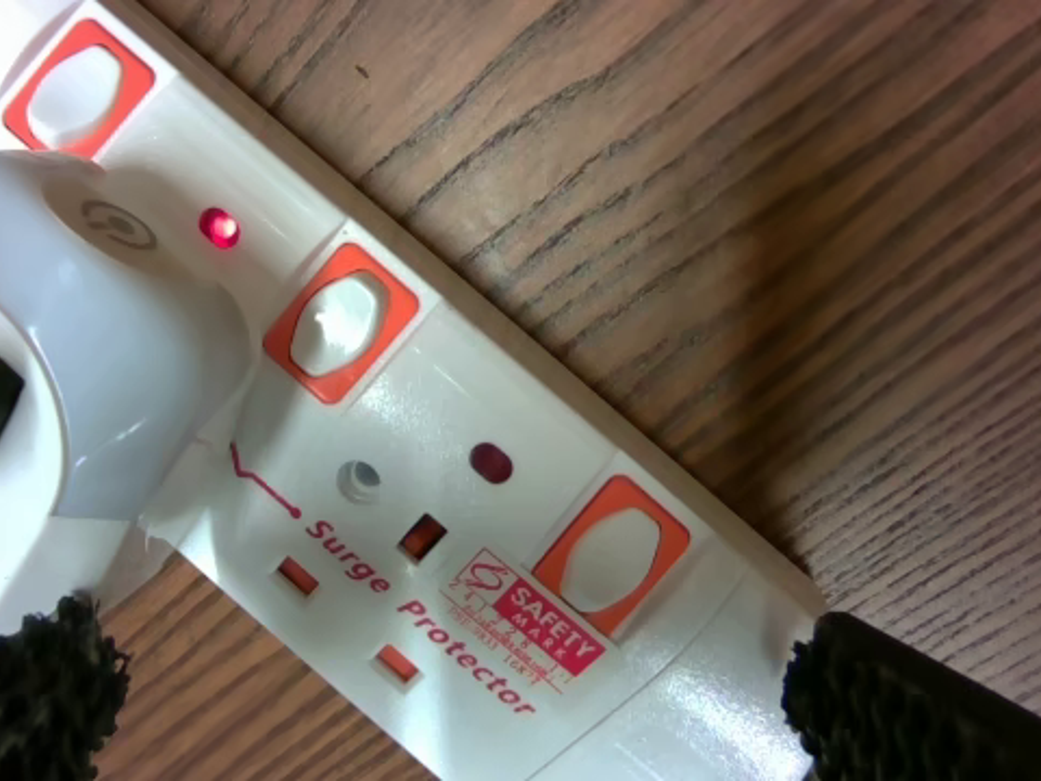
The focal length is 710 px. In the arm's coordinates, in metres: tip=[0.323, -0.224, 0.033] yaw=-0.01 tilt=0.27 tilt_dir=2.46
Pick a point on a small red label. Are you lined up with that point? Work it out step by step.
Small red label: pixel (530, 615)
Where the gripper would land: (488, 587)
Gap right in the image ≈ 0.006 m
Gap up in the image ≈ -0.004 m
Image right, in the arm's axes = (cos(yaw), sin(yaw)) = (cos(-0.01), sin(-0.01)) = (1.000, -0.010)
Image up, in the arm's axes = (-sin(yaw), cos(yaw)) = (0.010, 1.000)
Move = gap right · image right + gap up · image up = 0.006 · (1.000, -0.010) + (-0.004) · (0.010, 1.000) = (0.006, -0.004) m
Goal = tip + move = (0.323, -0.224) + (0.006, -0.004) = (0.329, -0.228) m
Length of the move = √(0.006² + (-0.004)²) = 0.007 m
Lined up (within 0.02 m)? 0.007 < 0.02, so yes
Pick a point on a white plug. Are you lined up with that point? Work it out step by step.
White plug: pixel (44, 413)
Where the gripper would land: (488, 587)
Gap right in the image ≈ -0.046 m
Gap up in the image ≈ 0.036 m
Image right, in the arm's axes = (cos(yaw), sin(yaw)) = (cos(-0.01), sin(-0.01)) = (1.000, -0.010)
Image up, in the arm's axes = (-sin(yaw), cos(yaw)) = (0.010, 1.000)
Move = gap right · image right + gap up · image up = -0.046 · (1.000, -0.010) + 0.036 · (0.010, 1.000) = (-0.046, 0.036) m
Goal = tip + move = (0.323, -0.224) + (-0.046, 0.036) = (0.277, -0.188) m
Length of the move = √((-0.046)² + 0.036²) = 0.058 m
Lined up (within 0.02 m)? 0.058 ≥ 0.02, so no
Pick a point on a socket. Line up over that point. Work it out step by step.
Socket: pixel (434, 521)
Where the gripper would land: (488, 587)
Gap right in the image ≈ -0.009 m
Gap up in the image ≈ 0.011 m
Image right, in the arm's axes = (cos(yaw), sin(yaw)) = (cos(-0.01), sin(-0.01)) = (1.000, -0.010)
Image up, in the arm's axes = (-sin(yaw), cos(yaw)) = (0.010, 1.000)
Move = gap right · image right + gap up · image up = -0.009 · (1.000, -0.010) + 0.011 · (0.010, 1.000) = (-0.009, 0.011) m
Goal = tip + move = (0.323, -0.224) + (-0.009, 0.011) = (0.314, -0.213) m
Length of the move = √((-0.009)² + 0.011²) = 0.014 m
Lined up already (within 0.02 m)? 0.014 < 0.02, so yes
